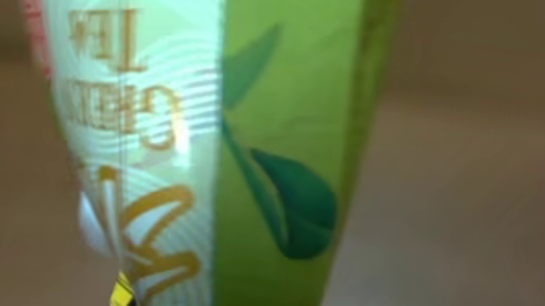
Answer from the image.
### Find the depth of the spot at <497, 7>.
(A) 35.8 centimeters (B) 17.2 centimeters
(A)

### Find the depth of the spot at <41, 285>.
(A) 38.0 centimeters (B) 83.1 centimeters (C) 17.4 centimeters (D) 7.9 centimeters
(A)

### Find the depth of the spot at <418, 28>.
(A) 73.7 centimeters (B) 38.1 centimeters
(B)

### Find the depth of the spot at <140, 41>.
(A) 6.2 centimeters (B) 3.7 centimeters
(A)

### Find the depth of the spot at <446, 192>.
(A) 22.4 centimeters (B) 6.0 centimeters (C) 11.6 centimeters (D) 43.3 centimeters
(D)

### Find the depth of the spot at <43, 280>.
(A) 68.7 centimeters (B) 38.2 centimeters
(B)

